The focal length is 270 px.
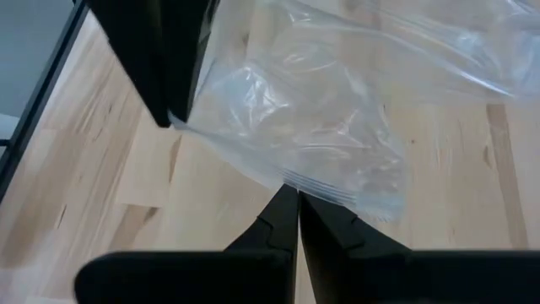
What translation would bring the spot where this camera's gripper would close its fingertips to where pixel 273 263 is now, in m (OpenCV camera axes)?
(-0.010, -0.005, -0.075)

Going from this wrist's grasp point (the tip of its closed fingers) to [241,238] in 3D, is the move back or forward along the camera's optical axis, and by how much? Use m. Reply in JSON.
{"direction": "back", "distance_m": 0.046}

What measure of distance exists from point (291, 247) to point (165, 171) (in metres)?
0.20

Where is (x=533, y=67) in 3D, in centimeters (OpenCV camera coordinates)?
(24.6, -7.8, 25.1)

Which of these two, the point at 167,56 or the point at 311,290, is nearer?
the point at 167,56

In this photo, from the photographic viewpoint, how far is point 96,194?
227 millimetres

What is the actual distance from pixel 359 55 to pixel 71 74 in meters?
0.29

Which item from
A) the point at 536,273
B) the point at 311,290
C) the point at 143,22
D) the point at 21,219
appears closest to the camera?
the point at 536,273

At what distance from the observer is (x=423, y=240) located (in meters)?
0.20

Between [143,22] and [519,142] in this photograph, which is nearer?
[143,22]

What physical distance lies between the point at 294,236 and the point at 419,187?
0.627 ft

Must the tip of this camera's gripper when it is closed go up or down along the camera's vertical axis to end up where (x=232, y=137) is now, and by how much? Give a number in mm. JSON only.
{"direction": "up", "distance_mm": 31}

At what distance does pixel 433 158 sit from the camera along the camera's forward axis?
0.23 m

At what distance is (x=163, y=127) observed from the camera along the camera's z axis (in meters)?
0.10

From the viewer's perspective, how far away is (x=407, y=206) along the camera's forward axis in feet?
0.70

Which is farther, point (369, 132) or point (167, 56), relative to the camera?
point (369, 132)

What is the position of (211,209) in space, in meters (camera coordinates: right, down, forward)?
(-0.045, 0.046, 0.219)

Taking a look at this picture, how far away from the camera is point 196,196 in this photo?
8.77 inches

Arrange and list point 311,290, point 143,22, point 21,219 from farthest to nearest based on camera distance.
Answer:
point 21,219
point 311,290
point 143,22

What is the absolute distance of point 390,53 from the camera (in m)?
0.26

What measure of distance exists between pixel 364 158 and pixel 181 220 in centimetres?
15.7

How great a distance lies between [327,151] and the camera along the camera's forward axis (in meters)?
0.23

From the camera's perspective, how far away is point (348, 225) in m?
0.07

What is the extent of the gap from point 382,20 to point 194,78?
25.6 centimetres

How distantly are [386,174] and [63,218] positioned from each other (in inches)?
10.45

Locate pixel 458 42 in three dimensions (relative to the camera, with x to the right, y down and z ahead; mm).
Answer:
(187, -107, 265)

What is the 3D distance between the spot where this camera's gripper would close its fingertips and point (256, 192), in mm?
115
